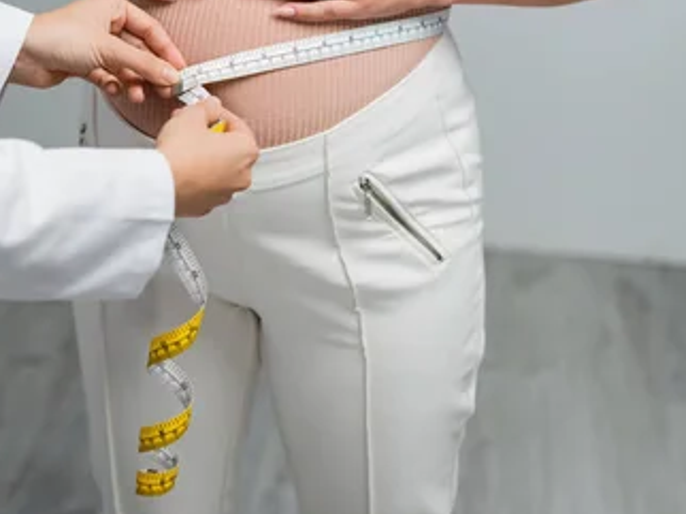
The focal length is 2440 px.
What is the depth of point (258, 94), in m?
1.85
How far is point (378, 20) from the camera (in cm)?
187.0
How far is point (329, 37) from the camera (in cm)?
185.2
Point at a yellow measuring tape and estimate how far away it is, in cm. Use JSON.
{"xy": [186, 259], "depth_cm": 183.0}
